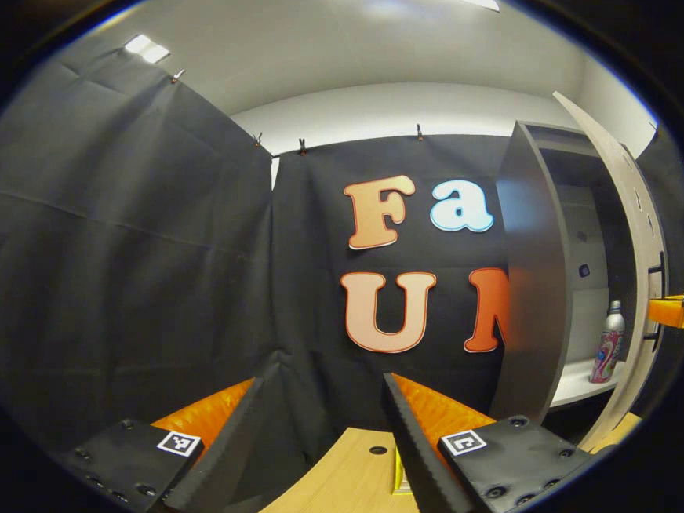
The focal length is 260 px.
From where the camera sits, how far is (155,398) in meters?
0.392

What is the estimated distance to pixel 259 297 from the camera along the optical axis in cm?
88.9

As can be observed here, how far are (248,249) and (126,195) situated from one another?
516mm

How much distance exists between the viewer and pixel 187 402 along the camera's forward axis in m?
0.483

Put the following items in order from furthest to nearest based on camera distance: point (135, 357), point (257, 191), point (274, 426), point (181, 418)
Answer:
point (257, 191) → point (274, 426) → point (135, 357) → point (181, 418)

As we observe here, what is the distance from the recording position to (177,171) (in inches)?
22.16

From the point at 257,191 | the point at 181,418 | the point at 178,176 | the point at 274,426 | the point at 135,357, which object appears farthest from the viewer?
the point at 257,191

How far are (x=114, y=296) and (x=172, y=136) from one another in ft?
1.729

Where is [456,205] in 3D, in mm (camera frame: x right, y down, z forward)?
(409, -205, 813)

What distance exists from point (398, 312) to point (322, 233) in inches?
17.35

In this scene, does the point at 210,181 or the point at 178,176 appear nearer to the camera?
the point at 178,176

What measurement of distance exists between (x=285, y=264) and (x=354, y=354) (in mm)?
464

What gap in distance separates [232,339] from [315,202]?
0.675m

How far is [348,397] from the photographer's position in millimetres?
790

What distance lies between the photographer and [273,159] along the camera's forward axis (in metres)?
1.148

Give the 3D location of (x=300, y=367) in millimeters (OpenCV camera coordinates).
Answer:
(-148, 462, 826)

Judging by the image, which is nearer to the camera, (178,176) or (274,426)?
(178,176)

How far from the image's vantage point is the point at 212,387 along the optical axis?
0.585 metres

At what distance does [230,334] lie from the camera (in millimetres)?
721

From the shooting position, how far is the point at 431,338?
733 mm

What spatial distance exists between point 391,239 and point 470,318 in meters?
0.406

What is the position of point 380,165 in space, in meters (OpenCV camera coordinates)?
(0.161, -0.427, 0.965)

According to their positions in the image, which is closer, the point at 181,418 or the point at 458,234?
the point at 181,418
